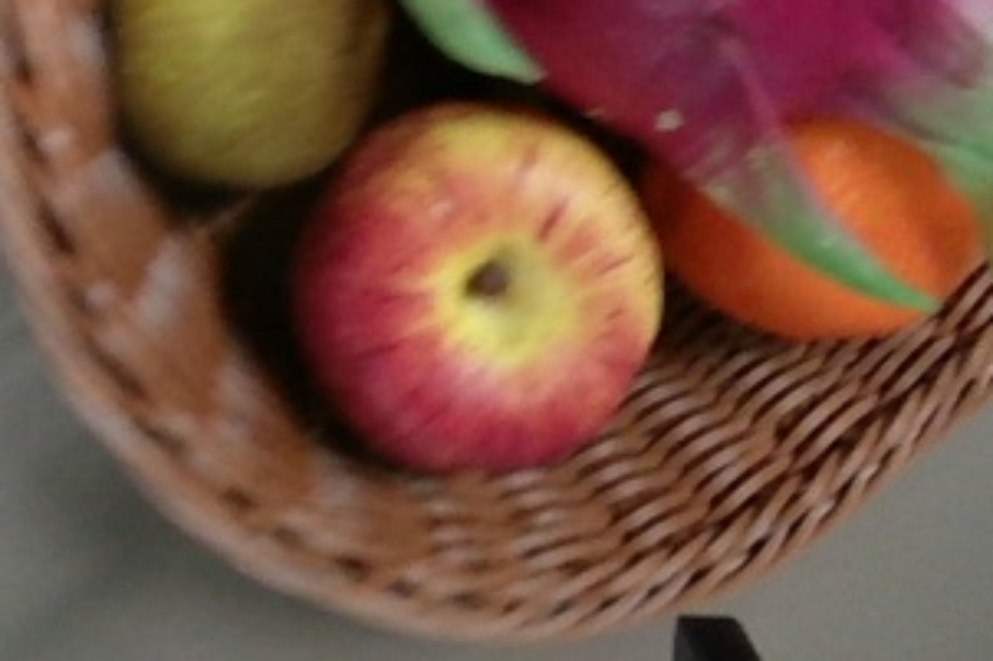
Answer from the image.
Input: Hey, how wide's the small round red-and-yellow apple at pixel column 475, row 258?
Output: Around 7cm across.
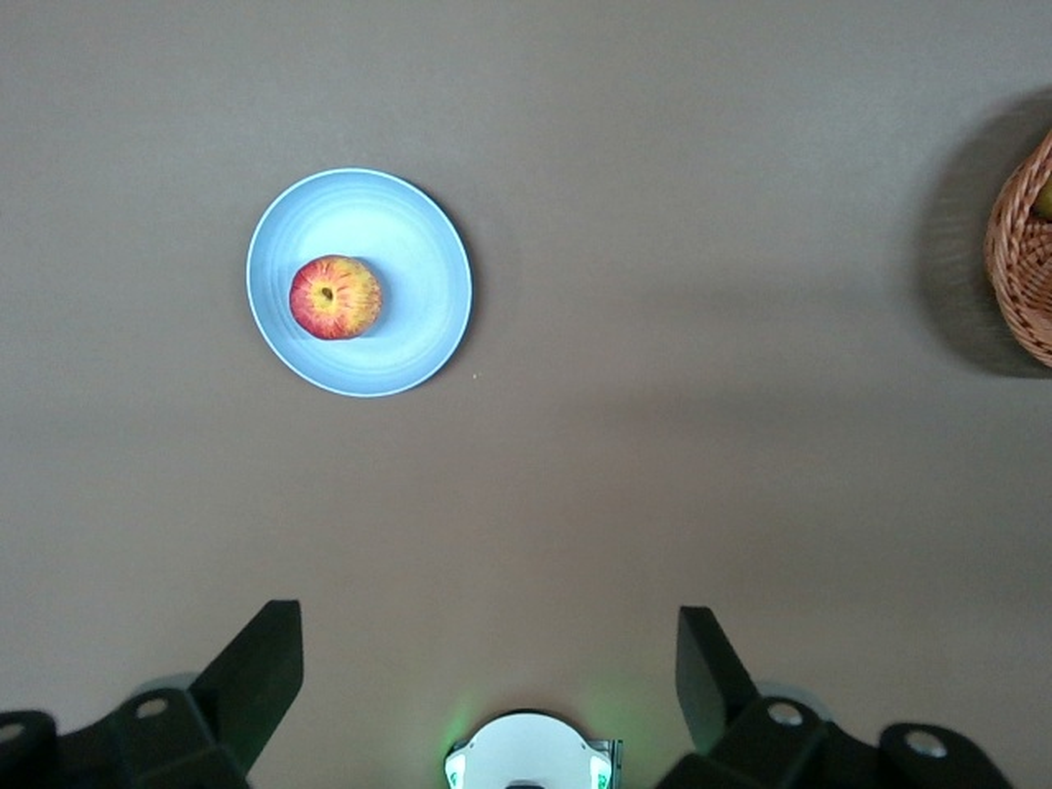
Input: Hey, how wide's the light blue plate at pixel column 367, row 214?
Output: Around 20cm across.
